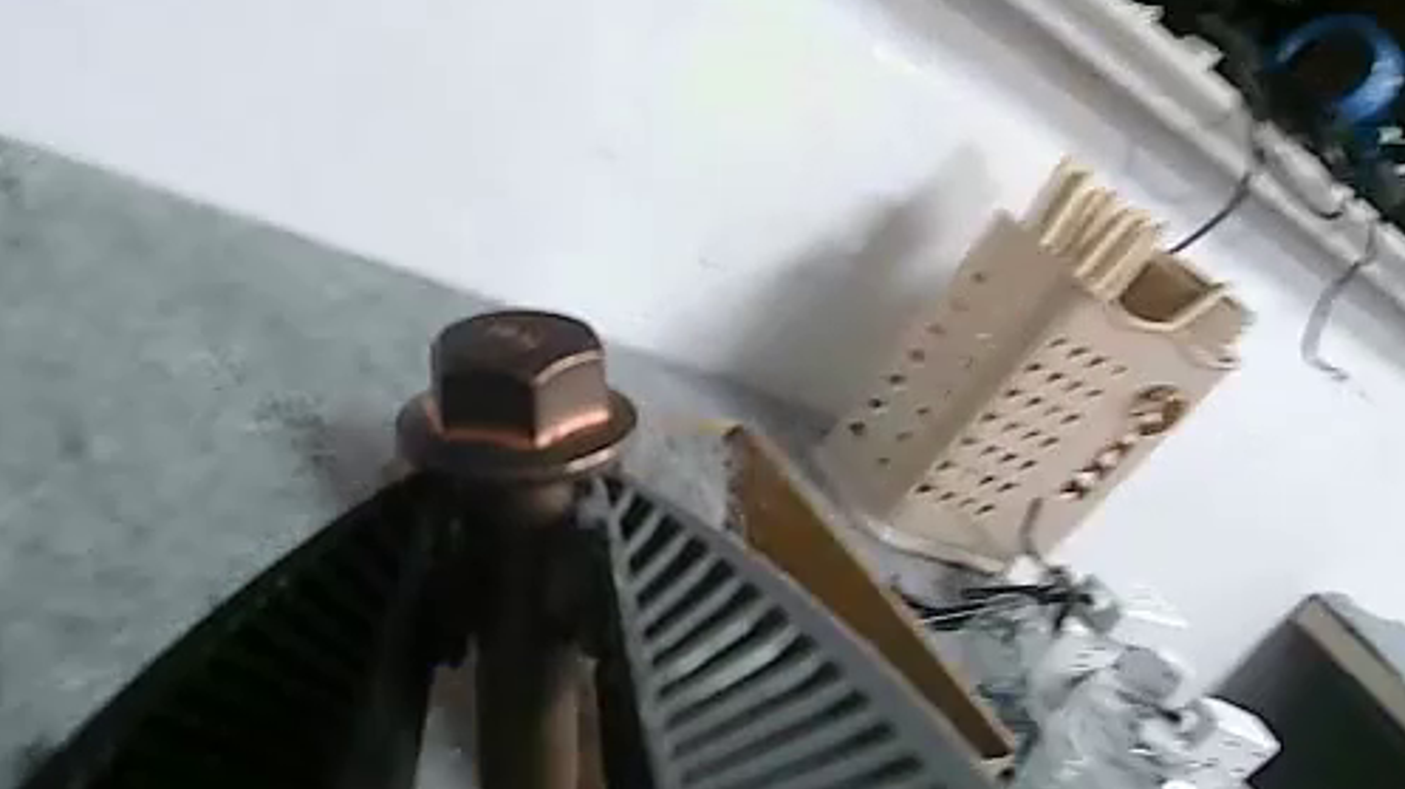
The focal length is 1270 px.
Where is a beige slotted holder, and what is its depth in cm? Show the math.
Location: (1067, 349)
Edges: (887, 538), (1155, 246)
Apparent size = √((1155 - 887)² + (538 - 246)²) = 396 px
Real size ≈ 20.0 cm
Distance = focal length × real size / apparent size = 1270 × 20.0 / 396 = 64.1 cm
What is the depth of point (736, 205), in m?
0.62
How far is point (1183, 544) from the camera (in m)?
1.02
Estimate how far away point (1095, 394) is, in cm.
63.5
